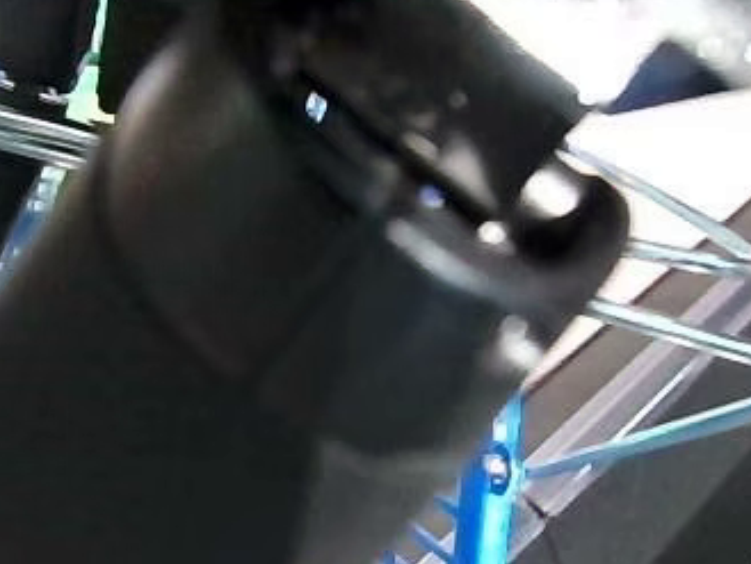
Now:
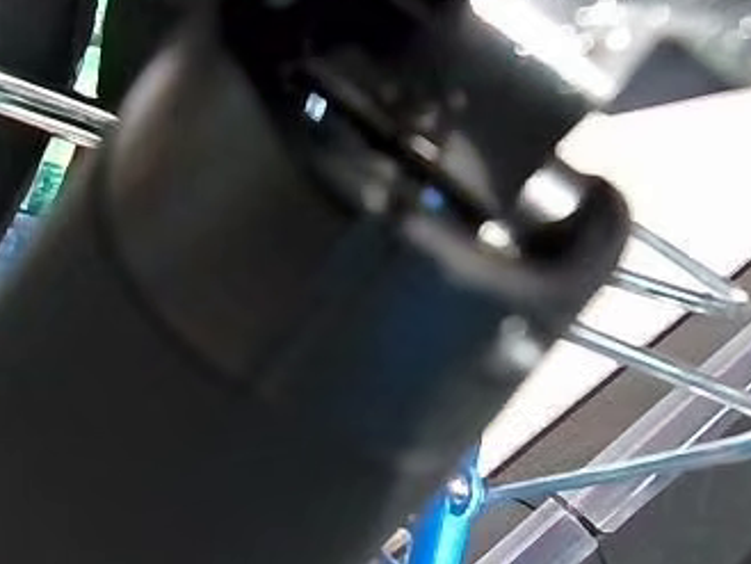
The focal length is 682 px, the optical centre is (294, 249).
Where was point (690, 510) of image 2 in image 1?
[627, 492]
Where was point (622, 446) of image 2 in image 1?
[566, 435]
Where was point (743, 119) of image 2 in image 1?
[672, 132]
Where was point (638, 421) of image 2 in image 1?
[580, 412]
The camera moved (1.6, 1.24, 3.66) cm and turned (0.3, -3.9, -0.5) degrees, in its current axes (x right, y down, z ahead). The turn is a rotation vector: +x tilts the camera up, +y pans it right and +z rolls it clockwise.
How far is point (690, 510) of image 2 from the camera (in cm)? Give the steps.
In image 1: (627, 492)
Lens distortion: small
Corrected for the turn = (627, 492) rotated by (-0.3, 3.9, 0.5) degrees = (685, 508)
Shift in x = 685 − 690 = -5 px, too small to triangulate
Depth ≈ 58.9 cm
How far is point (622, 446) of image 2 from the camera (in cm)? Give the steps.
In image 1: (566, 435)
Lens distortion: small
Corrected for the turn = (566, 435) rotated by (-0.3, 3.9, 0.5) degrees = (620, 447)
Shift in x = 620 − 622 = -2 px, too small to triangulate
Depth ≈ 62.1 cm
